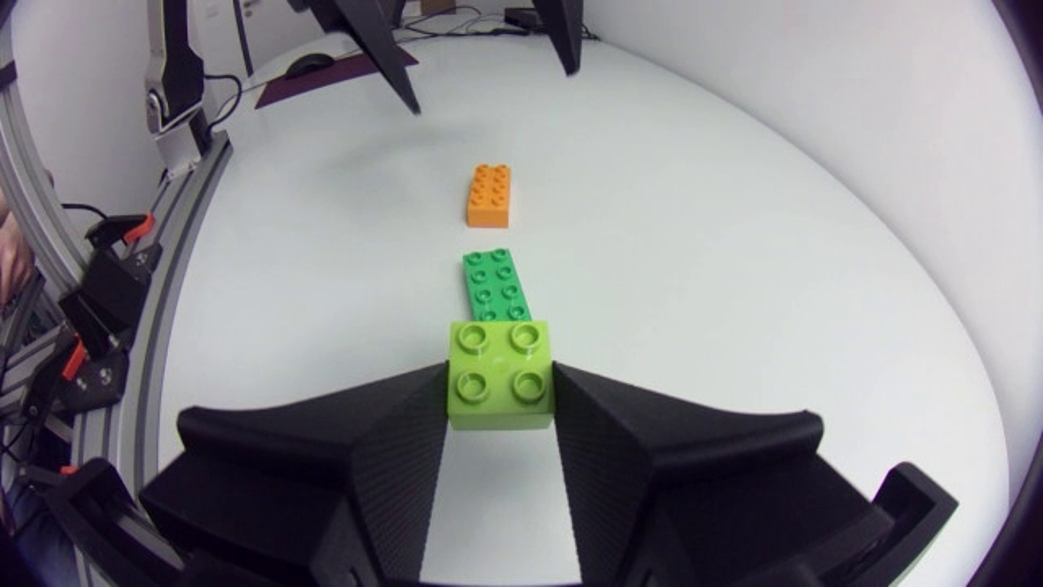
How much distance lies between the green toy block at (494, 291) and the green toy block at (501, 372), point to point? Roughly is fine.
The straight-line distance between the green toy block at (494, 291) and the green toy block at (501, 372) is 0.12m.
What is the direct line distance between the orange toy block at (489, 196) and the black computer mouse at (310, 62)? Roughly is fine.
The segment joining the orange toy block at (489, 196) and the black computer mouse at (310, 62) has a length of 0.72m.
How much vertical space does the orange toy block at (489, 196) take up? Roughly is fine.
In this pose, the height of the orange toy block at (489, 196) is 0.02m.
